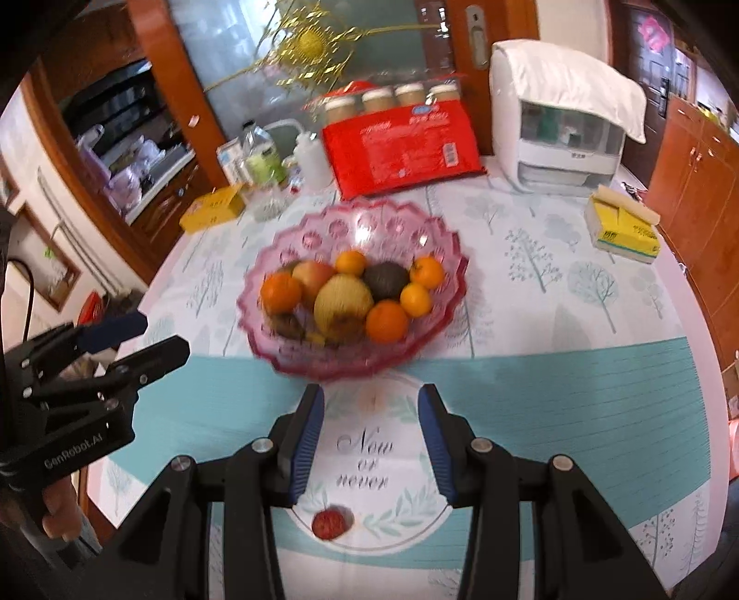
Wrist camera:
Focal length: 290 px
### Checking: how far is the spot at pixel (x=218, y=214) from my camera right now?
22.5 inches.

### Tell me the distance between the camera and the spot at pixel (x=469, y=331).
12.5 inches.

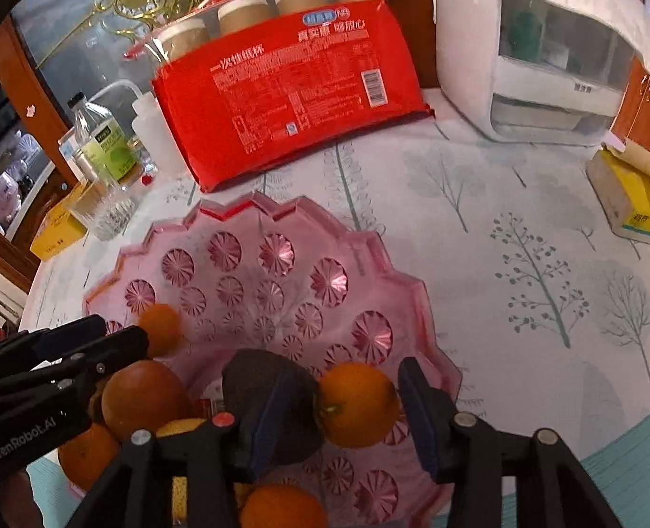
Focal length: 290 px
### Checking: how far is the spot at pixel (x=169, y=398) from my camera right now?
5.5 inches.

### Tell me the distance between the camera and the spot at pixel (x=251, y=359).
6.0 inches.

